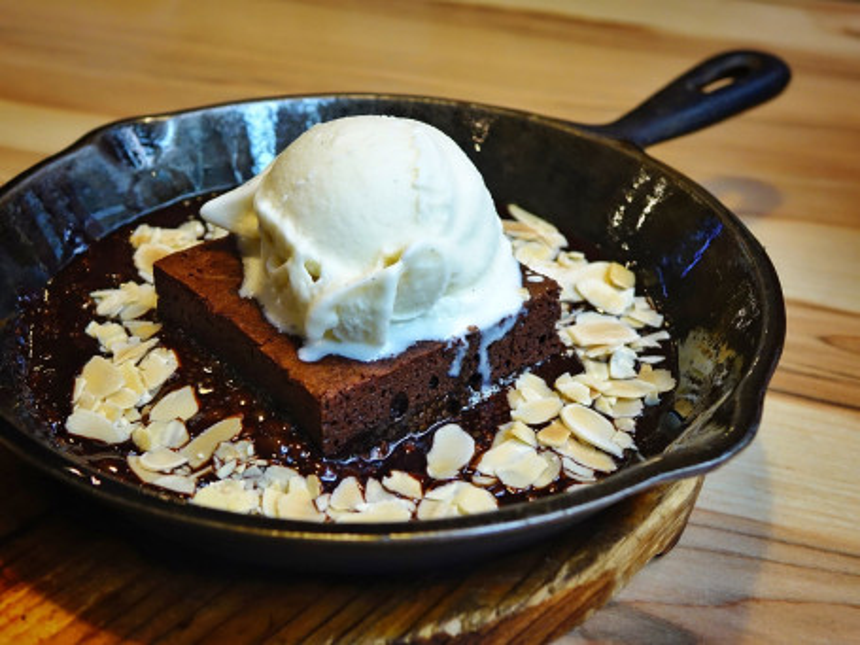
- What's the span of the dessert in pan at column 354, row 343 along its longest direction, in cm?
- 15.6 cm
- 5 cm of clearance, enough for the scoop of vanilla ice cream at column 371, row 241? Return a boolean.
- false
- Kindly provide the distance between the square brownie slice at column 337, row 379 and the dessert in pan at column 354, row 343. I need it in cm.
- 1.1 cm
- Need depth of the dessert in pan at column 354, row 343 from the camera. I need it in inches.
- 13.7 in
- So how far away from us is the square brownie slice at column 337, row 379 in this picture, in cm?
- 34.1 cm
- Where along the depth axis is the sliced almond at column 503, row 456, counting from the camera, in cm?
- 34.2 cm
